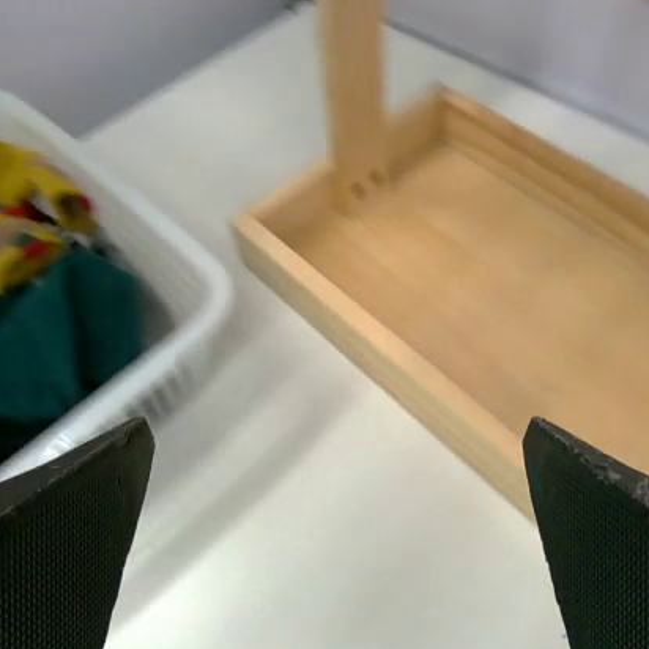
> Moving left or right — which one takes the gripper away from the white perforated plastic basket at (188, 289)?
right
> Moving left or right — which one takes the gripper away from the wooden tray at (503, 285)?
left
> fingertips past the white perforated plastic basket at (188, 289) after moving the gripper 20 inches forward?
Yep
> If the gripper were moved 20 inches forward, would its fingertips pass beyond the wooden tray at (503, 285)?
Yep
